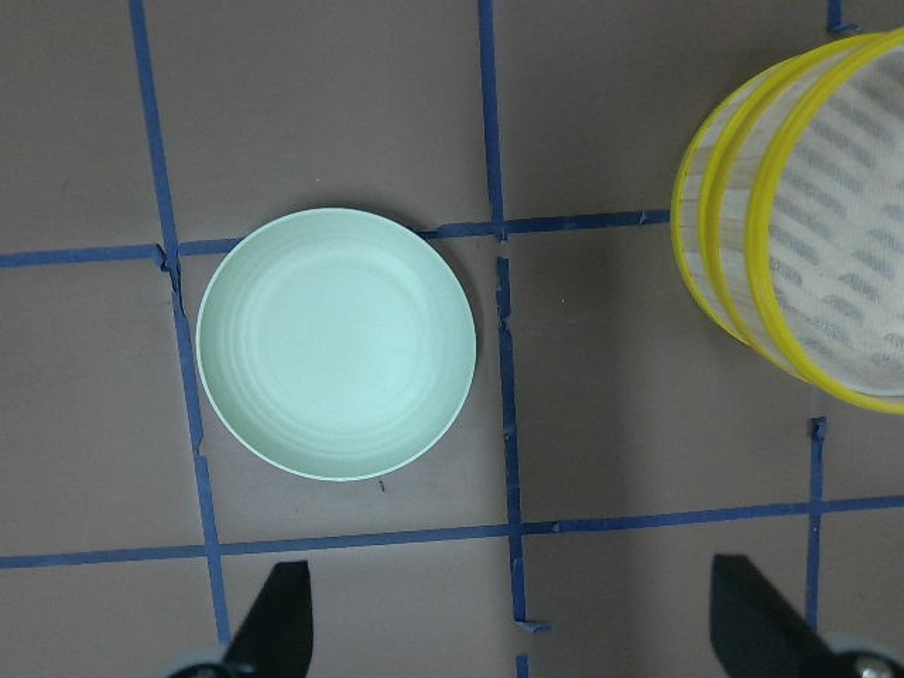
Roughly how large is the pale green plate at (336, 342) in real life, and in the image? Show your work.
Actual size: about 20.0 cm
Edge pixels: (197, 344), (475, 344)
Apparent size = 475 - 197 = 278 px
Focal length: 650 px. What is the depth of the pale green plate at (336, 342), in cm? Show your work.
Distance from the camera = focal length * actual size / apparent size = 650 * 20.0 / 278 = 46.8 cm
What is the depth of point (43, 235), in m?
0.47
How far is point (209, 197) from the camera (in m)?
0.47
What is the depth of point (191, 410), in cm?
50.1
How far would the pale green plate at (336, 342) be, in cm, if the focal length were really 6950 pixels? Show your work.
Distance from the camera = focal length * actual size / apparent size = 6950 * 20.0 / 278 = 500.0 cm
